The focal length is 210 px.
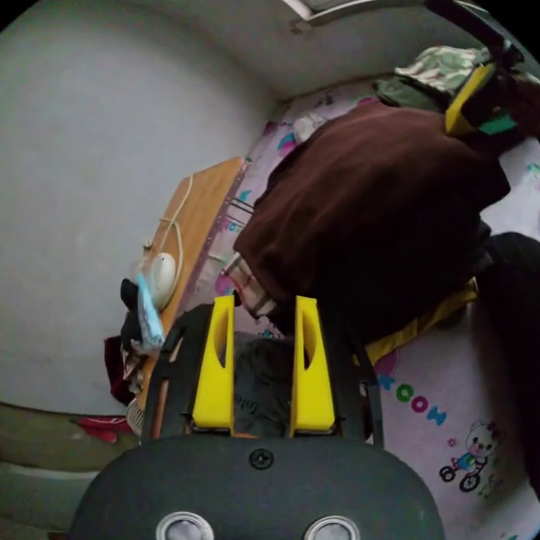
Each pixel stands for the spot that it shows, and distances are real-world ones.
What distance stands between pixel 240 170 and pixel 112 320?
1278mm

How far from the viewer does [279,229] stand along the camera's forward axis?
260mm

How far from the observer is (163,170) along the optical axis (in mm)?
1169

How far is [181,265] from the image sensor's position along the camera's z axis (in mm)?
561

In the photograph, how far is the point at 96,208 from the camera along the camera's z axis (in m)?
0.936

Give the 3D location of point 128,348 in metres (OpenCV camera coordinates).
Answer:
(-0.465, 0.244, 0.548)

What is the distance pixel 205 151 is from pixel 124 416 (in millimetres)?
2249

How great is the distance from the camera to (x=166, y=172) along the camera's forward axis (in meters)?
1.187

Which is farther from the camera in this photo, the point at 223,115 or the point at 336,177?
the point at 223,115

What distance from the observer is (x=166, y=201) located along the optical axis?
4.059 feet

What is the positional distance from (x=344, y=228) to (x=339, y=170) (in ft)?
0.252

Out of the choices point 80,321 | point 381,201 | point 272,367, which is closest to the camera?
point 381,201

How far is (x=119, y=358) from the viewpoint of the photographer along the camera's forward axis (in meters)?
1.129

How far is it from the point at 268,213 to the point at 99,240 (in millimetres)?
1225

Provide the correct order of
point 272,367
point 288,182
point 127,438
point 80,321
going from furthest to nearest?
point 127,438 → point 80,321 → point 272,367 → point 288,182

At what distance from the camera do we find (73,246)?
87.7cm

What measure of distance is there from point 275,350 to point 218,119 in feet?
5.210

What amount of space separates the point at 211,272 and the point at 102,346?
37.38 inches

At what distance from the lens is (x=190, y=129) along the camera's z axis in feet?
3.956

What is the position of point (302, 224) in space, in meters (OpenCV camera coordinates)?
(0.037, -0.053, 0.237)

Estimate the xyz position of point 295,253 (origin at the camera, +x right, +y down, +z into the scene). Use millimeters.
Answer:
(29, -19, 235)

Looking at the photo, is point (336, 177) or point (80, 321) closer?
point (336, 177)

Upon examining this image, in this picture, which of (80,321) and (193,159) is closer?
(80,321)
